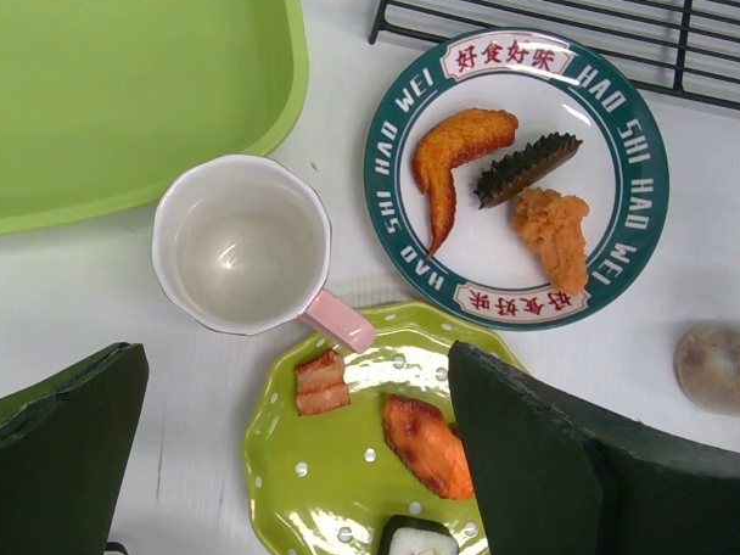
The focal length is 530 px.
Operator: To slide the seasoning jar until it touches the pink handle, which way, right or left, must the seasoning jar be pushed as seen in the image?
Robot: left
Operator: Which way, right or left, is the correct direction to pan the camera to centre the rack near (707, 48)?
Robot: right
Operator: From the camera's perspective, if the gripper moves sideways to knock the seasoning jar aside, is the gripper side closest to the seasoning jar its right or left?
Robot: right
